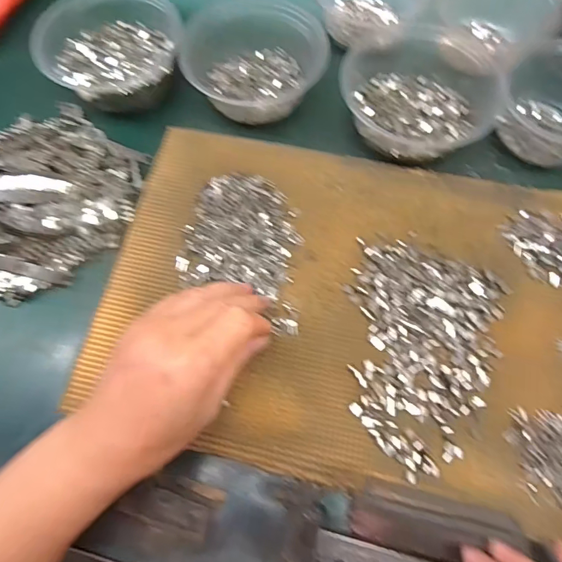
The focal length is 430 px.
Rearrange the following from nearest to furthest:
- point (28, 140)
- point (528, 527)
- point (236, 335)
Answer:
point (236, 335)
point (528, 527)
point (28, 140)

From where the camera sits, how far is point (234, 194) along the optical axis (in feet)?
1.204

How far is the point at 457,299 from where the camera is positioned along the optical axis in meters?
0.348

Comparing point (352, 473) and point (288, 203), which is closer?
point (352, 473)

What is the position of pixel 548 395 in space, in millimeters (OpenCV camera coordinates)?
(190, 78, 329)

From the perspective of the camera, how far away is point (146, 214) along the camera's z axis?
0.378 metres

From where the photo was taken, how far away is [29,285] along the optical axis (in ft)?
1.157

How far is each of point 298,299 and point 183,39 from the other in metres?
0.261

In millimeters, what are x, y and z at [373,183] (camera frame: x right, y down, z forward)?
(83, -90, 384)

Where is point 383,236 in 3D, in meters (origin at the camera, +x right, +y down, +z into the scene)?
(0.086, -0.040, 0.369)

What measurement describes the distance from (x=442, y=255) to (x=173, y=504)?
275mm

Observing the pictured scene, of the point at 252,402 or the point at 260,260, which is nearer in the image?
the point at 252,402

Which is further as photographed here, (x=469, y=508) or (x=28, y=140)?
(x=28, y=140)

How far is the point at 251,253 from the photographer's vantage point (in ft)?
1.167

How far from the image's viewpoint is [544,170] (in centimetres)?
40.1

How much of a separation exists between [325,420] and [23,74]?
0.500 meters

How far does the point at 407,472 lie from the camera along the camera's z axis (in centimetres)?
31.4

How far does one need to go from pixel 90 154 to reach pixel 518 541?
1.420 feet

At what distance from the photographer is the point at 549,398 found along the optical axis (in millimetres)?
329

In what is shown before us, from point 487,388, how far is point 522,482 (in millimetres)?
59

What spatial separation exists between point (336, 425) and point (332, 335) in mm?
63

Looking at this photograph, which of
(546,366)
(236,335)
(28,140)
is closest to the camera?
(236,335)

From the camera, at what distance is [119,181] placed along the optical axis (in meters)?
0.378
